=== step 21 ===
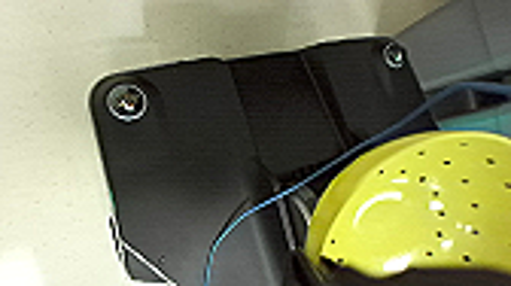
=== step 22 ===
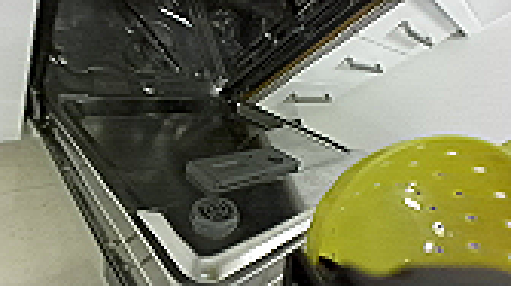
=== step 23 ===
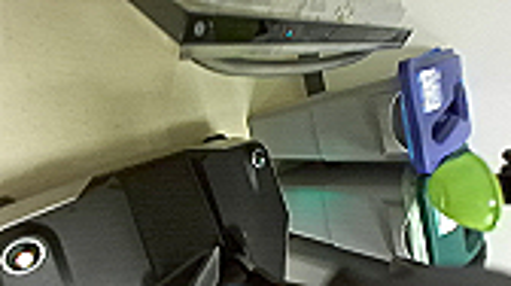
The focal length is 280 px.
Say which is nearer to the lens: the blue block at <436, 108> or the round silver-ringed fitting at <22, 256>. round silver-ringed fitting
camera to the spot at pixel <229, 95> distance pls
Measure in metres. 1.11
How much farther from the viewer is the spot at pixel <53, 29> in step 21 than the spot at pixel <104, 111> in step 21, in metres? 0.26
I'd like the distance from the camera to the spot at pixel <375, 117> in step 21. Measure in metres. 0.56
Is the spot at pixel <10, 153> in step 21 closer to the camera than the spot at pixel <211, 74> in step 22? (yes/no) Yes
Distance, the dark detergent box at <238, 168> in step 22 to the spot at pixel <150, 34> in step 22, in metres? 0.66
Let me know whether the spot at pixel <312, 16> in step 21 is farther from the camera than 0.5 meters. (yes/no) Yes
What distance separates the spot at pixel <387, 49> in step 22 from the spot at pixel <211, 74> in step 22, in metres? 0.60
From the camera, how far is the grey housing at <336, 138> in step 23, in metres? 0.87
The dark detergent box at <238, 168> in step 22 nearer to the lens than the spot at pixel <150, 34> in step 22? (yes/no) Yes
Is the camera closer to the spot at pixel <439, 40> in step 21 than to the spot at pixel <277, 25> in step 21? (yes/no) Yes
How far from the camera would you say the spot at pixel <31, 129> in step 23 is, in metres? 0.69
